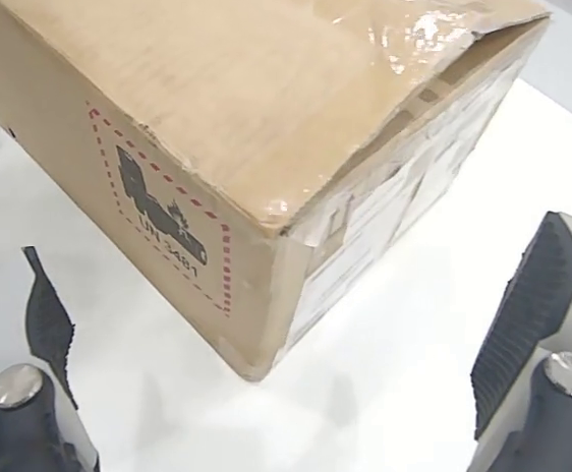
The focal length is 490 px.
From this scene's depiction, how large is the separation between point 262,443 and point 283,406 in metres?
0.02

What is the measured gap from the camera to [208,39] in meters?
0.20

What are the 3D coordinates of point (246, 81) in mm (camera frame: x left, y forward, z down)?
(18, 193, -58)

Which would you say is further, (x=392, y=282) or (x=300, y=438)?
(x=392, y=282)

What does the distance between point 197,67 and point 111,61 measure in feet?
0.12

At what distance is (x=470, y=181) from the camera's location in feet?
1.36

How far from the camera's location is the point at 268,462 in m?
0.28

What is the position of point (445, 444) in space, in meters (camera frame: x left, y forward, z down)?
(-0.093, 0.299, 0.128)

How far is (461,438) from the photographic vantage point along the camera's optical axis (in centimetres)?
30.1

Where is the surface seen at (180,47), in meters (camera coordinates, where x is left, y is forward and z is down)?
(0.045, 0.200, -0.075)

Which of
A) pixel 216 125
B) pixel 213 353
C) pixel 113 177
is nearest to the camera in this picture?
pixel 216 125

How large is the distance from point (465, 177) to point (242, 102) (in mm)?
281

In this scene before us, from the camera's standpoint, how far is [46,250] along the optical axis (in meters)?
0.34

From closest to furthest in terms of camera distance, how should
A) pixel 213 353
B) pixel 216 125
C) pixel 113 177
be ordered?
pixel 216 125
pixel 113 177
pixel 213 353

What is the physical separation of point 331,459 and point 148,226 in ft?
0.55

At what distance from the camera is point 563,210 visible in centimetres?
41.0

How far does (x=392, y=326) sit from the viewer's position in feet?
1.10

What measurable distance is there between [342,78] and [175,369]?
8.01 inches

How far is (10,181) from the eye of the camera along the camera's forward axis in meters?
0.36

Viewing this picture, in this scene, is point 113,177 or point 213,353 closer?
point 113,177

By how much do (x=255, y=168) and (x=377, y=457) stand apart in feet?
0.65

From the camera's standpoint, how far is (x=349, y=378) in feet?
1.03
